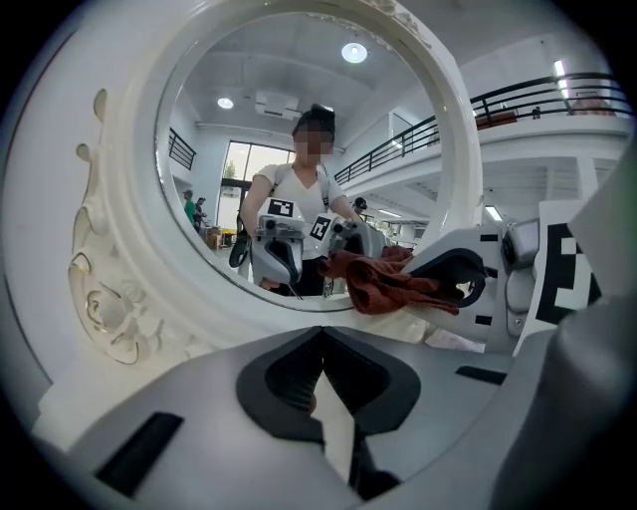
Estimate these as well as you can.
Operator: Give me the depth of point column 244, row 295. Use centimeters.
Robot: 13.7 centimeters
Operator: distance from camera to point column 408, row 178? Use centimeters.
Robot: 265.0 centimeters
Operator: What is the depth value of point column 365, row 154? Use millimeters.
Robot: 4369 millimeters
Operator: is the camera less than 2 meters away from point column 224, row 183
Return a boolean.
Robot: false
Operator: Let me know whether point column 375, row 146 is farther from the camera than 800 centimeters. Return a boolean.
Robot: false
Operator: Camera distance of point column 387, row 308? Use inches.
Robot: 4.5 inches
